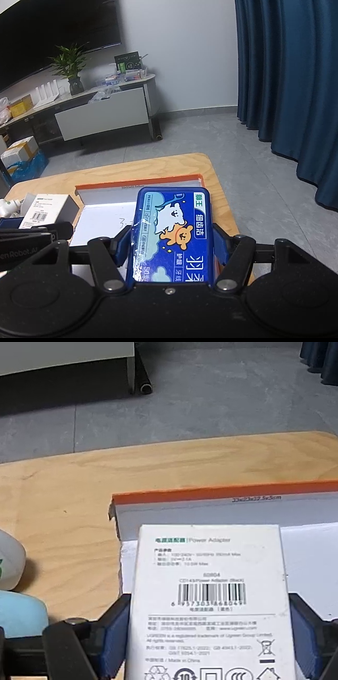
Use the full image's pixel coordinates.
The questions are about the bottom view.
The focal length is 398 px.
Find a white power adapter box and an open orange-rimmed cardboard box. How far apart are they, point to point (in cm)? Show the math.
White power adapter box: pixel (211, 618), depth ≈ 13.3 cm
Open orange-rimmed cardboard box: pixel (324, 495), depth ≈ 31.9 cm
Gap across the image ≈ 10.6 cm
Depth gap = 31.9 - 13.3 = 18.6 cm
Distance = sqrt(gap across the image^2 + depth gap^2) = sqrt(10.6^2 + 18.6^2) = 21.4 cm
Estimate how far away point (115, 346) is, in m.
1.04
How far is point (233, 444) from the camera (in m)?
0.43
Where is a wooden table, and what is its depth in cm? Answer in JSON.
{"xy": [42, 490], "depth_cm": 35.9}
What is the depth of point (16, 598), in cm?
22.1
